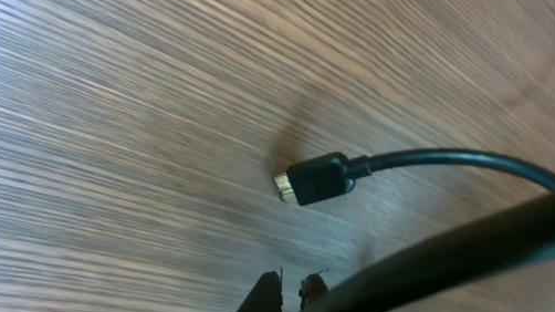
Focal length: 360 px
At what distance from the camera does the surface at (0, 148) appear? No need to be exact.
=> ~100 mm
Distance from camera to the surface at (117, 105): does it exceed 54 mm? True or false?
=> true
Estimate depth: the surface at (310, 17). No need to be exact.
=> ~132 mm
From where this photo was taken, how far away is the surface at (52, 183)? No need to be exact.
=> ~106 mm
